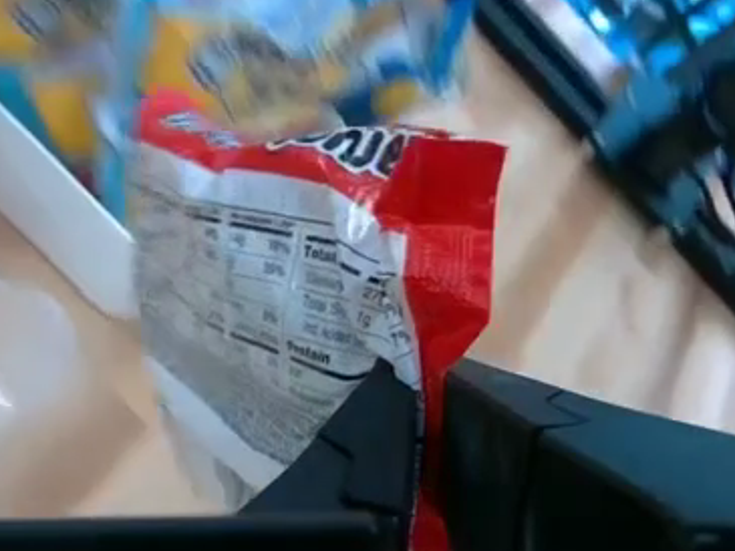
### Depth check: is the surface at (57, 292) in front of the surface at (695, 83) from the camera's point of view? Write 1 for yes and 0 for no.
1

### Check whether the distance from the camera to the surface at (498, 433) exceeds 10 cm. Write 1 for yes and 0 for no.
0

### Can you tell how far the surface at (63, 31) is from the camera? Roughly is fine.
27 cm.

